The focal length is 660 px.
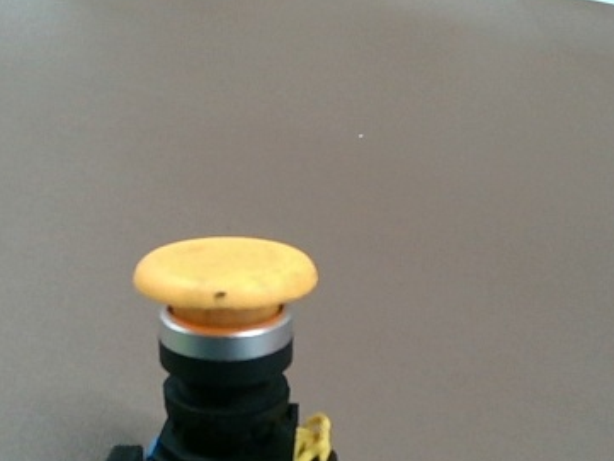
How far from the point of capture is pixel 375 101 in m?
0.380

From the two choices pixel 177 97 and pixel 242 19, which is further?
pixel 242 19

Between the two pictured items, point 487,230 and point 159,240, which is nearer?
point 159,240

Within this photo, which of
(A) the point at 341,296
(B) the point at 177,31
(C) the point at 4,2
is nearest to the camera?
(A) the point at 341,296

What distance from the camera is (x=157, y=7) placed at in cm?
48.8

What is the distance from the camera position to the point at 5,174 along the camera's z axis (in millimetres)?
296

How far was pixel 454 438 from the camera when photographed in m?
0.198

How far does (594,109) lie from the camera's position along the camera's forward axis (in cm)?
38.8

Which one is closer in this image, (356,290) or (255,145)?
(356,290)

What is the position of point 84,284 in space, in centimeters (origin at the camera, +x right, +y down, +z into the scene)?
(-8.3, 2.0, 24.0)

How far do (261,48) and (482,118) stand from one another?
5.97 inches

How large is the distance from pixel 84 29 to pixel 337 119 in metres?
0.204

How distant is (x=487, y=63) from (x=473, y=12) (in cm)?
9.3

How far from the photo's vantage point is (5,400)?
196mm

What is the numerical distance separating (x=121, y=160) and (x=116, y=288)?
3.62 inches

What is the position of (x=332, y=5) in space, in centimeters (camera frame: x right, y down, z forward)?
(1.8, -16.9, 50.6)

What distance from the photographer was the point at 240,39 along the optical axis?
443 millimetres

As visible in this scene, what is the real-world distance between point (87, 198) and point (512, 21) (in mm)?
351

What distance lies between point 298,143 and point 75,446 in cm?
19.6

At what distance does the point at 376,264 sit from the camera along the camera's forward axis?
263 millimetres

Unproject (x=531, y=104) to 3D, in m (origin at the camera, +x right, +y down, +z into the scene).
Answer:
(0.128, -0.072, 0.389)

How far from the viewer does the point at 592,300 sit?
0.255 m

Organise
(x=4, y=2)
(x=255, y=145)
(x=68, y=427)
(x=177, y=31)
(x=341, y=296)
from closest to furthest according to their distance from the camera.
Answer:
(x=68, y=427) → (x=341, y=296) → (x=255, y=145) → (x=177, y=31) → (x=4, y=2)
